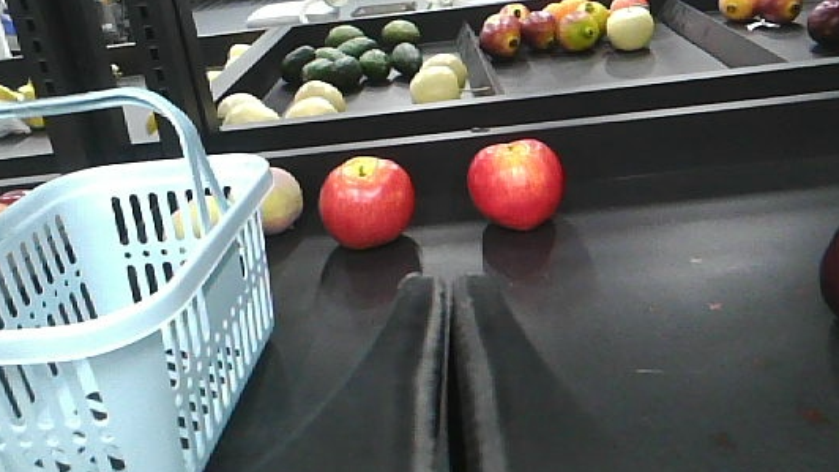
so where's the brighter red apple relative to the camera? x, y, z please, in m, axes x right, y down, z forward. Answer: (0.070, 0.037, 0.765)
